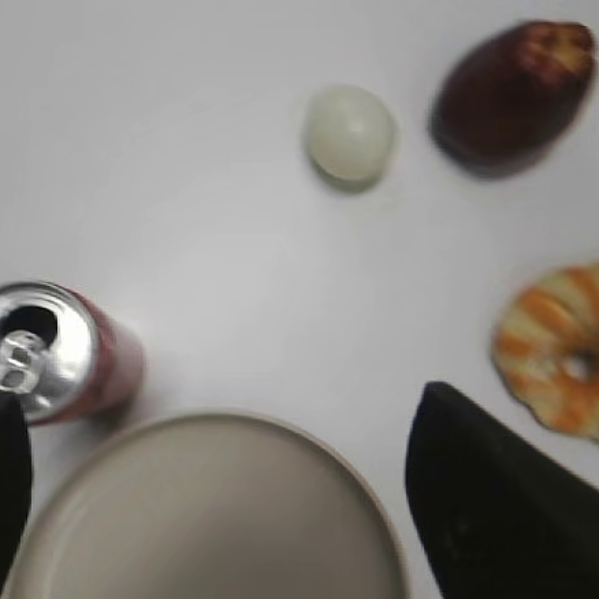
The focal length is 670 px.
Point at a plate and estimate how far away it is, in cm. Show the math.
Pixel: (215, 534)
Edge pixels: (32, 534), (393, 534)
Span in pixels = 393 - 32 = 361 px
True span ≈ 18.5 cm
Depth = focal length * true span / span in pixels = 670 * 18.5 / 361 = 34.3 cm
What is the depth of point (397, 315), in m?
0.38
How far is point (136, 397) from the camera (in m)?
0.38
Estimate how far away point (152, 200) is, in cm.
39.6
